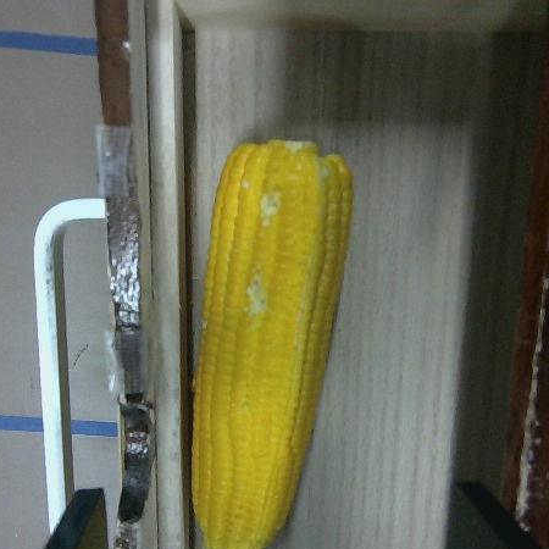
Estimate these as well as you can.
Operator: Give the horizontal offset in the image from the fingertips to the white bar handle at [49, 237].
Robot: left: 8 cm
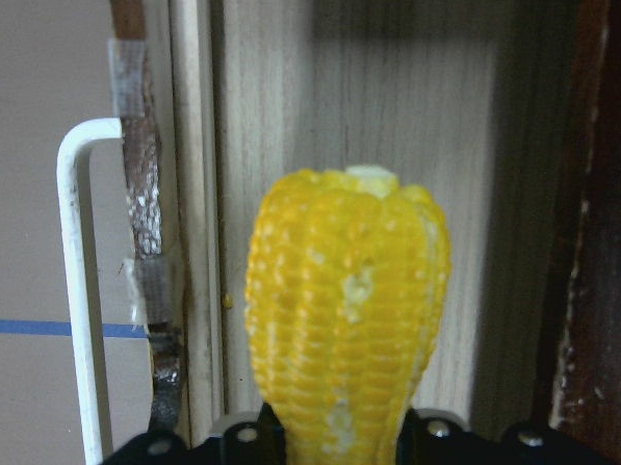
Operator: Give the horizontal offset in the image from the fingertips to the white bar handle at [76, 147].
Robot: left: 9 cm
